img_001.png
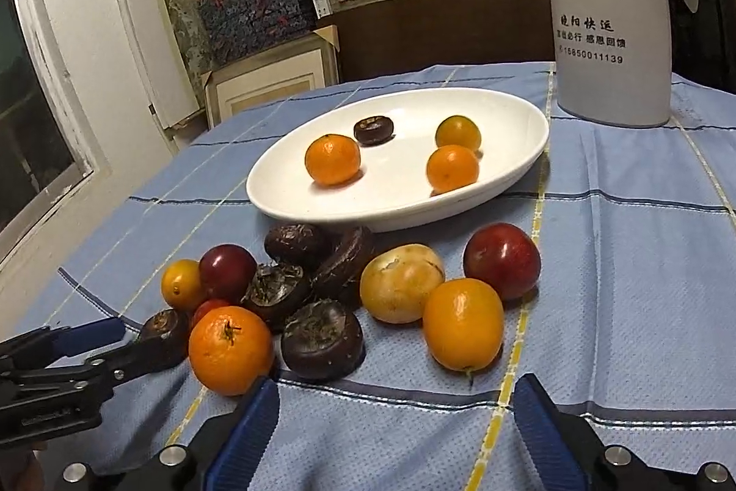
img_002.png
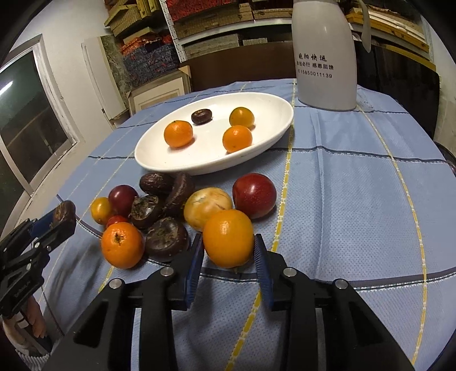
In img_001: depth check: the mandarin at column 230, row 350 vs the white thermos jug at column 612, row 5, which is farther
the white thermos jug
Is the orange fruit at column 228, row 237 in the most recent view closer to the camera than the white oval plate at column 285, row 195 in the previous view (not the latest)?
yes
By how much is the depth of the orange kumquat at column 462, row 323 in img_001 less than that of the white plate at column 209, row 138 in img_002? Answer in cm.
11.6 cm
